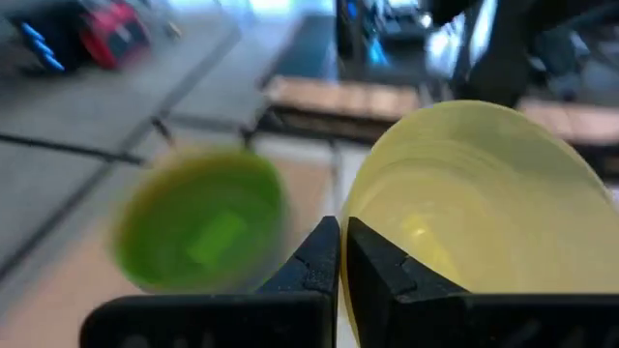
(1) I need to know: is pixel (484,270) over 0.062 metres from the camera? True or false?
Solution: True.
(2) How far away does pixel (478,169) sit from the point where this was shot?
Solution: Approx. 0.15 metres.
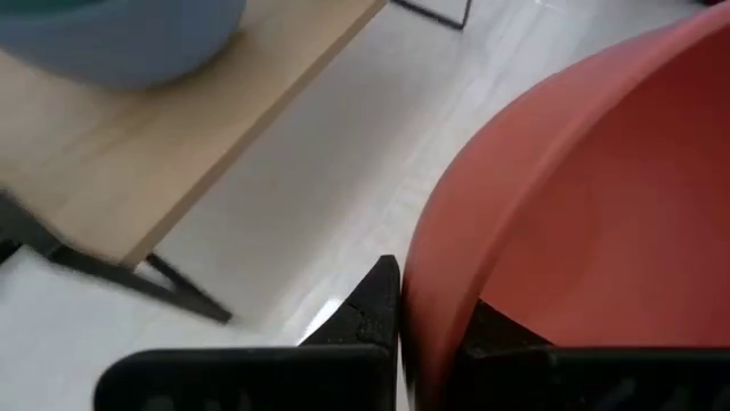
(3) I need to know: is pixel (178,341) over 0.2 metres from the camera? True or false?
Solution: True.
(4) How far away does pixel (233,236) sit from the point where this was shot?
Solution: Approx. 0.34 metres.
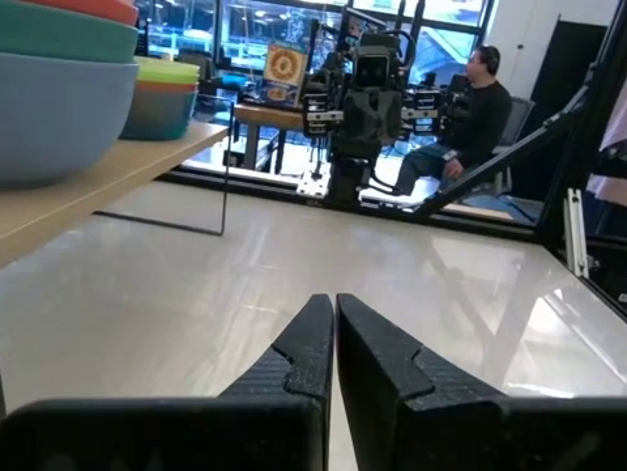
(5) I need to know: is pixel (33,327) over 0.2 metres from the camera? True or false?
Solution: True.
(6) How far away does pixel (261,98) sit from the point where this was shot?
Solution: Approx. 2.40 metres.
